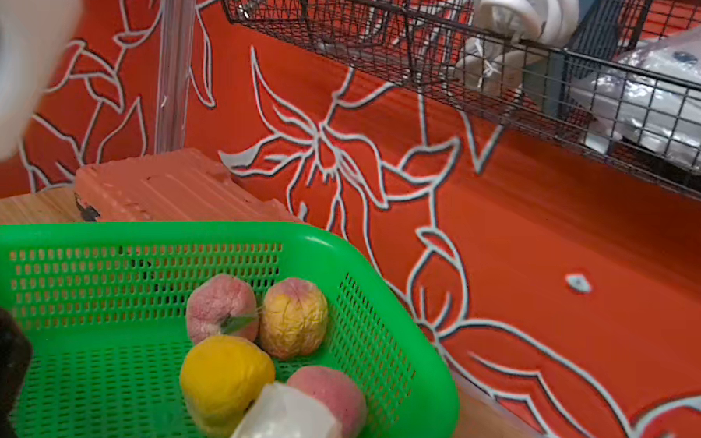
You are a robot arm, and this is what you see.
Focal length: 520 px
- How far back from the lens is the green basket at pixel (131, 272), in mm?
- About 467 millimeters from the camera.
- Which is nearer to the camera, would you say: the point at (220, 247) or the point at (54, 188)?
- The closer one is the point at (220, 247).
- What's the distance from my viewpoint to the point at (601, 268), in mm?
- Approximately 475 millimeters.
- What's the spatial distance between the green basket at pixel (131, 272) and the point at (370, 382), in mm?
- They're about 234 millimeters apart.
